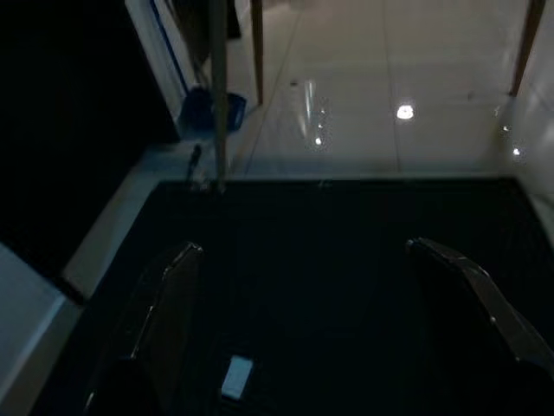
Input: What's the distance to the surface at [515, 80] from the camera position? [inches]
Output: 53.4 inches
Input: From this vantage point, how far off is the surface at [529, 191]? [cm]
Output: 105.1 centimetres
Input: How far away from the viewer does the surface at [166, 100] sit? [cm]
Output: 136.8 centimetres
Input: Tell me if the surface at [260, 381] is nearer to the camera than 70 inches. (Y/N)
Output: Y
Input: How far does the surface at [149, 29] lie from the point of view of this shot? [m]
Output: 1.244 metres
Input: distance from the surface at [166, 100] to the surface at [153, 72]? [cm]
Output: 11.9 centimetres
